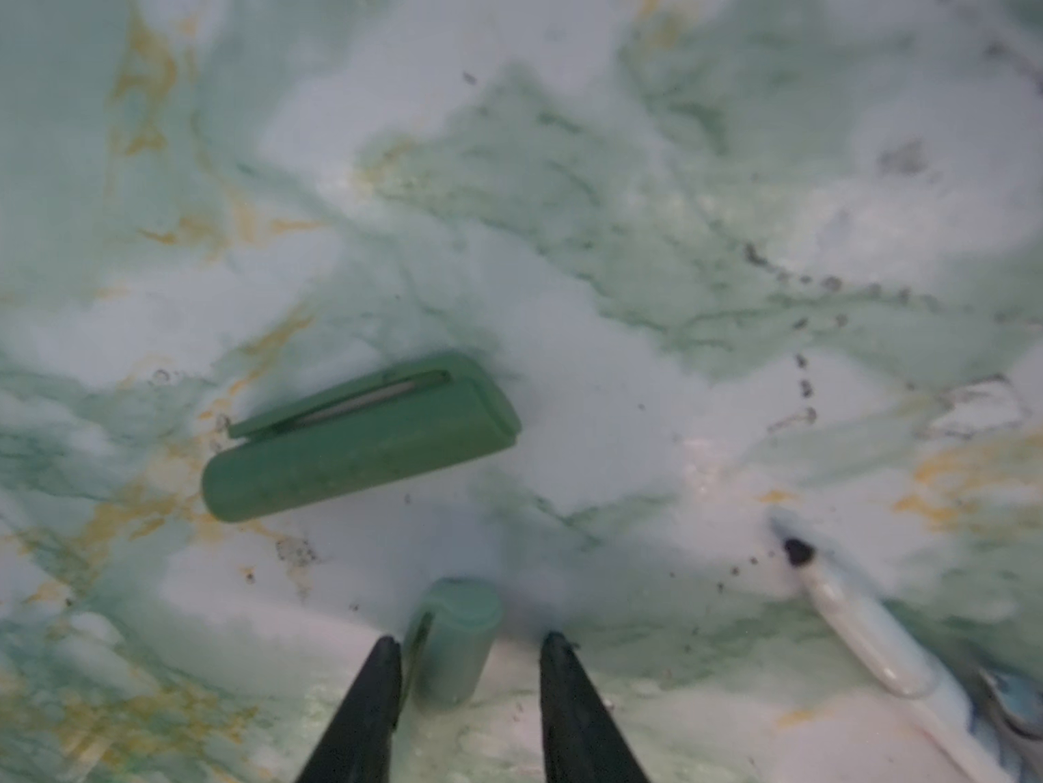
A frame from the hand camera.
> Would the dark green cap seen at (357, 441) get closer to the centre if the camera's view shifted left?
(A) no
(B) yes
B
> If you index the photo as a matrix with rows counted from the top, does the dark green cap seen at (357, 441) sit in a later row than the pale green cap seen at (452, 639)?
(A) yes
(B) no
B
